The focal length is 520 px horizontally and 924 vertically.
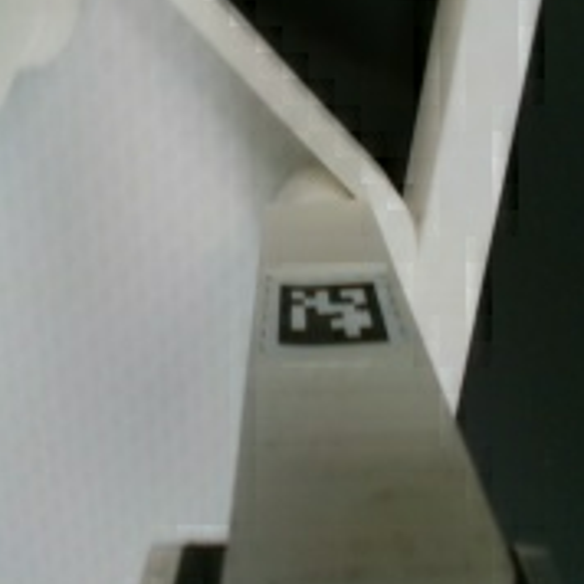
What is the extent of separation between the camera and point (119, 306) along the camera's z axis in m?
0.184

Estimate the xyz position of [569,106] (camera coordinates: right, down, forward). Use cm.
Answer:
(9.6, -3.6, 17.8)

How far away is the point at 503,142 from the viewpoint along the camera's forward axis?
0.149 metres

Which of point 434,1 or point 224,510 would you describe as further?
point 224,510

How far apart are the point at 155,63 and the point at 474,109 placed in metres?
0.100

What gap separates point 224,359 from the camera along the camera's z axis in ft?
0.611

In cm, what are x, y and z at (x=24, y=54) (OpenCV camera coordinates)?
(-7.4, -3.7, 14.8)

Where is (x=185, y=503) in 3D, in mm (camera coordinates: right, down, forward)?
(-40, 44, 194)

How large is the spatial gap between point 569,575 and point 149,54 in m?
0.194

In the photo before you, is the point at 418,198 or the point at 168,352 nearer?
the point at 418,198

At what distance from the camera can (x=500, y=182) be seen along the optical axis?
0.494ft

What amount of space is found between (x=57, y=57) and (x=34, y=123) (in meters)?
0.015

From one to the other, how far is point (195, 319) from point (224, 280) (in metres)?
0.013

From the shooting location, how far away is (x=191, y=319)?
0.605 ft

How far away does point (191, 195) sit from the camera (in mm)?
178

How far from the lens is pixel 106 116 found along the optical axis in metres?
0.175

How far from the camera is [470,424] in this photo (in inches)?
7.66

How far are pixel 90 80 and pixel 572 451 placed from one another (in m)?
0.190

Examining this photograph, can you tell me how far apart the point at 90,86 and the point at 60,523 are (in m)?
0.091

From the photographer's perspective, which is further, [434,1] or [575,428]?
[575,428]

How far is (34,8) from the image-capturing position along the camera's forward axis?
14.2cm
